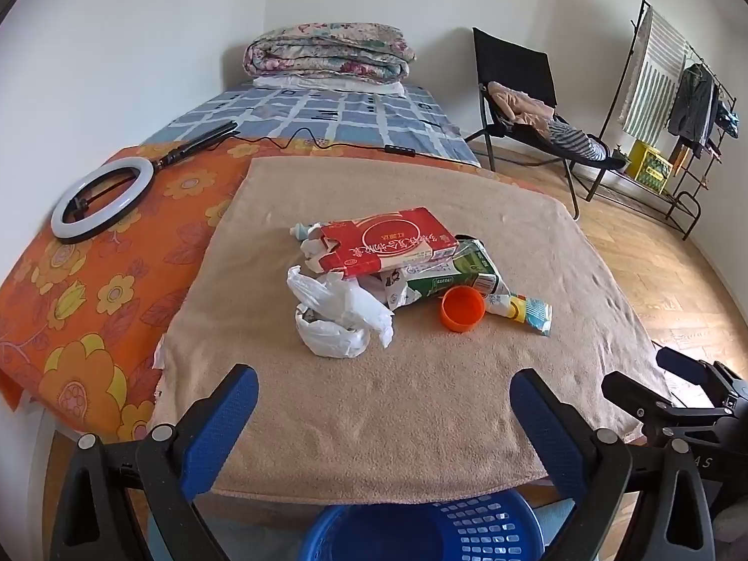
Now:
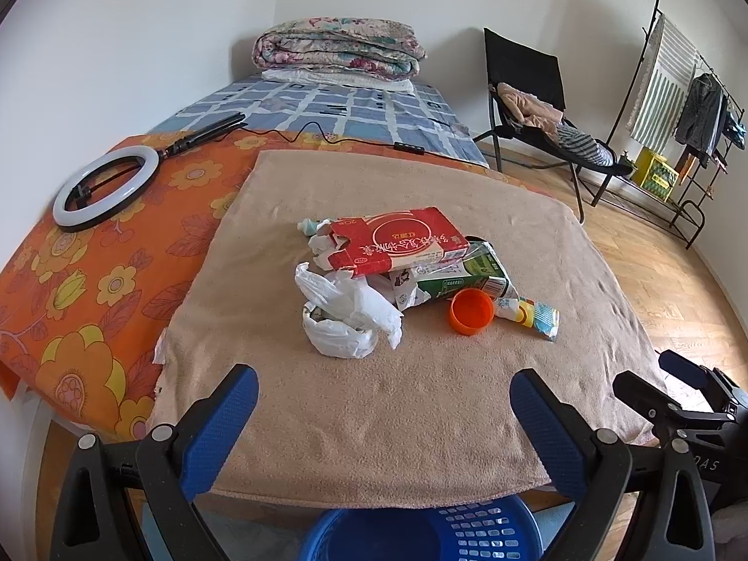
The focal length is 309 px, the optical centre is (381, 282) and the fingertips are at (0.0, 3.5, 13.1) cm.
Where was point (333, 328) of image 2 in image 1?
[325, 328]
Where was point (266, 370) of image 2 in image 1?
[262, 371]
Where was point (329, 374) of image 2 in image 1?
[323, 374]
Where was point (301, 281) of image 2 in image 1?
[293, 284]
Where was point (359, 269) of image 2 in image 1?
[349, 271]
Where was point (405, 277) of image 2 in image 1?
[396, 277]
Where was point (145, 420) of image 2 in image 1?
[146, 423]
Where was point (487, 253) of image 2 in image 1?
[477, 251]
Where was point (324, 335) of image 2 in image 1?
[316, 336]
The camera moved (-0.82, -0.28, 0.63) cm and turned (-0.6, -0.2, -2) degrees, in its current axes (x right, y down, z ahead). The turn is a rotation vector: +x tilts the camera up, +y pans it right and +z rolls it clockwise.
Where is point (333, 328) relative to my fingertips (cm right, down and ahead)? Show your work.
Match in image 1: (325, 328)
Lens distortion: small
With the camera's turn undone = (325, 328) rotated by (0.6, 0.2, 2) degrees = (325, 323)
Disparity in x = 325 - 333 = -8 px, too small to triangulate
Depth by eye ≈ 24.3 cm
Right of the camera = (x - centre x) · depth / focal length = (333 - 381) · 24.3 / 309 = -3.8 cm
Down from the camera = (y - centre y) · depth / focal length = (328 - 282) · 24.3 / 309 = 3.6 cm
From the fingertips = (right, down, depth) - fingertips = (-3.8, 3.6, 24.3) - (0.0, 3.5, 13.1) = (-3.8, 0.1, 11.2) cm
Would closing now pinch that exact spot? no
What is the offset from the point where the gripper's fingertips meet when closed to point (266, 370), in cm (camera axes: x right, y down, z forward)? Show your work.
Match in image 1: (262, 371)
Lens distortion: small
With the camera's turn undone = (262, 371) rotated by (0.6, 0.2, 2) degrees = (261, 363)
Disparity in y = 363 - 370 = -7 px, too small to triangulate
Depth by eye ≈ 24.3 cm
Right of the camera ≈ -9.7 cm
Down from the camera ≈ 7.5 cm
From the fingertips = (right, down, depth) - fingertips = (-9.7, 7.5, 24.3) - (0.0, 3.5, 13.1) = (-9.7, 4.0, 11.2) cm
Would closing now pinch that exact spot? no
